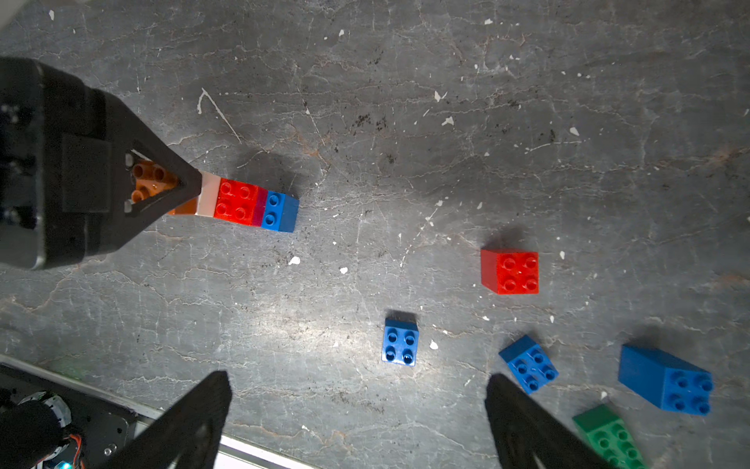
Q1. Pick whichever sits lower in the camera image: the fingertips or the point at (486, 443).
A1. the point at (486, 443)

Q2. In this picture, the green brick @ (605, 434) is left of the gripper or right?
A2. right

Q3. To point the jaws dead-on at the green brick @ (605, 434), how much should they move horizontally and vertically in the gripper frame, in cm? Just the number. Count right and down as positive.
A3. (21.1, 15.8)

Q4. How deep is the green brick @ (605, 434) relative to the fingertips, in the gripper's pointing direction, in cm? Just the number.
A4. 7.1

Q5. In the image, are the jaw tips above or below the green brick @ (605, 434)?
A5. above

